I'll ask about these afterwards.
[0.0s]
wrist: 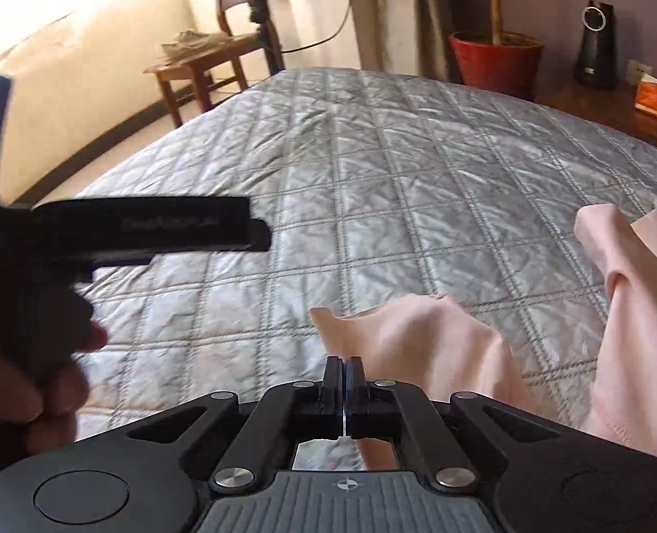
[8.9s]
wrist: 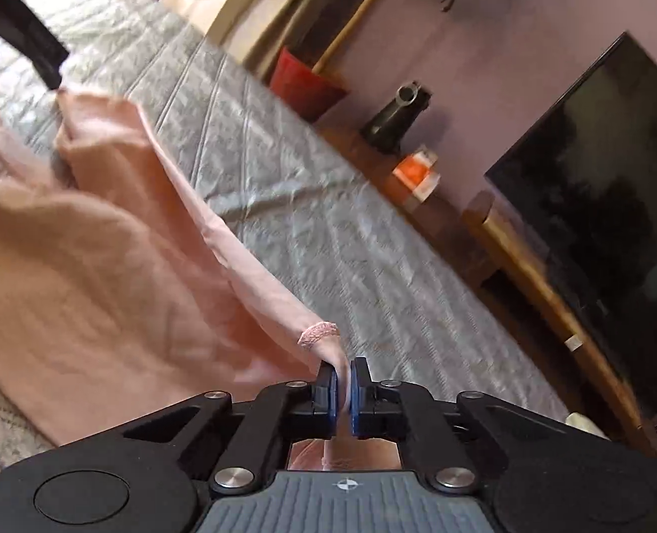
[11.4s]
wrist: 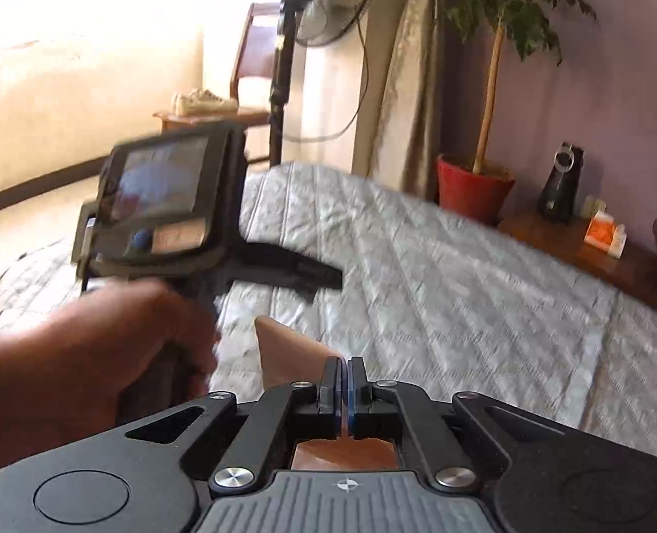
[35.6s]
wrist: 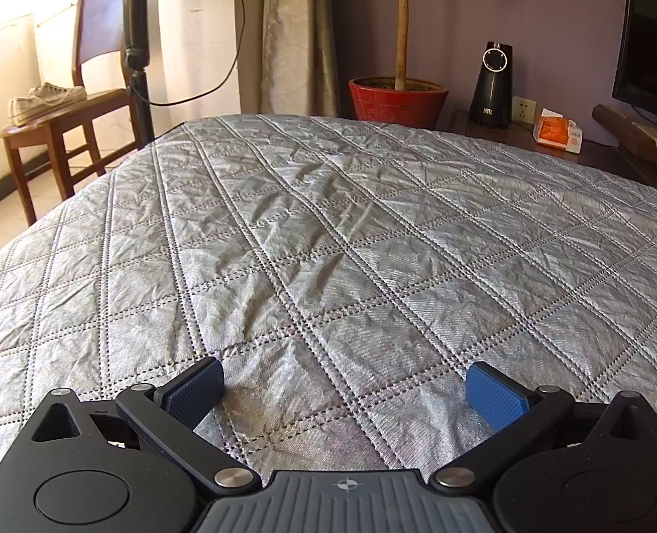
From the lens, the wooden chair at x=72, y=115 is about 74.9 cm away.
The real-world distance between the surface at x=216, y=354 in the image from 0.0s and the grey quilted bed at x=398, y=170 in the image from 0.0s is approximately 21.2 cm.
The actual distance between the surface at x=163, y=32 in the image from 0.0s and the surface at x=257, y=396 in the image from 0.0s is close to 247.6 cm.
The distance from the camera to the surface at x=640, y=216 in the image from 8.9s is 74.8 cm.
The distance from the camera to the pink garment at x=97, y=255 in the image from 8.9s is 16.1 cm.
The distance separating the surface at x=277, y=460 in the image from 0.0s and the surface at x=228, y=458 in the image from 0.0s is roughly 0.9 cm.
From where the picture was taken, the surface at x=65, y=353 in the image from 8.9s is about 14.9 cm away.
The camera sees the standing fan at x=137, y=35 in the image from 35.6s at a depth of 64.8 cm.
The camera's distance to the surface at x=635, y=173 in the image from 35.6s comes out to 72.4 cm.
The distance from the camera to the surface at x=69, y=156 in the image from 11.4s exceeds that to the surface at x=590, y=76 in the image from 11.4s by 95.2 cm.
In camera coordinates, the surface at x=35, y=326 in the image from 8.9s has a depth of 14.5 cm.
